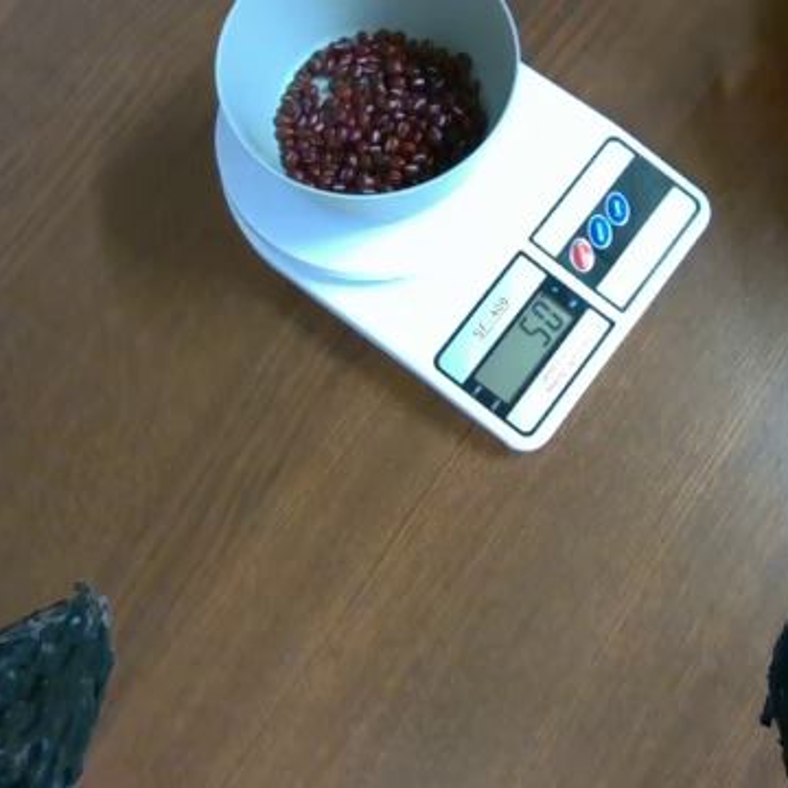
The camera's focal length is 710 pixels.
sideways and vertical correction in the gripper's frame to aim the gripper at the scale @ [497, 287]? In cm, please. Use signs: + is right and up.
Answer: [2.1, -2.7]
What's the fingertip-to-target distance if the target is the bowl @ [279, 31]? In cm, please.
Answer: 29.4
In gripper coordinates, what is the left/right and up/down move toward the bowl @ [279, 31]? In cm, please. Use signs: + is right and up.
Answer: [-7.5, 7.9]
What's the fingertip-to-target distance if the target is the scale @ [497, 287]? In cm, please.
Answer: 24.5
